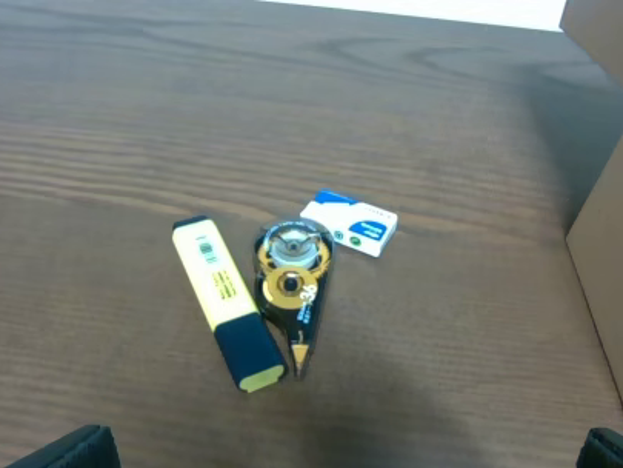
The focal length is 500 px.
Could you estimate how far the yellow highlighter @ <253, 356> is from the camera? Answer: It's 9.3 inches away.
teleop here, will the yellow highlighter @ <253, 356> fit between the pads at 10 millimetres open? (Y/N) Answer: N.
